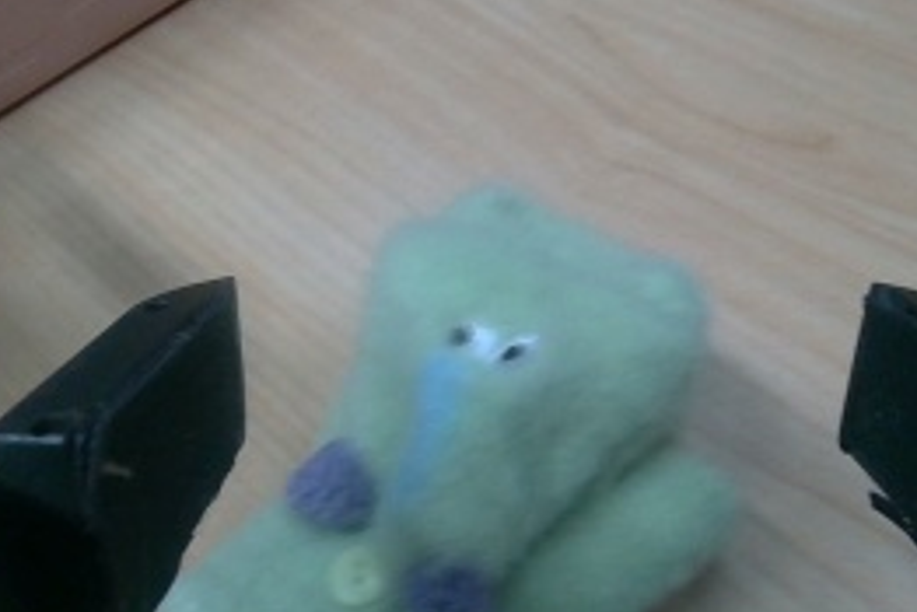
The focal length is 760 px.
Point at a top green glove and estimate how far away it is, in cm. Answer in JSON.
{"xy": [498, 449], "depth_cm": 12.4}
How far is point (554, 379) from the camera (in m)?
0.128
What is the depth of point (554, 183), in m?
0.223
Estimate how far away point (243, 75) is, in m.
0.261
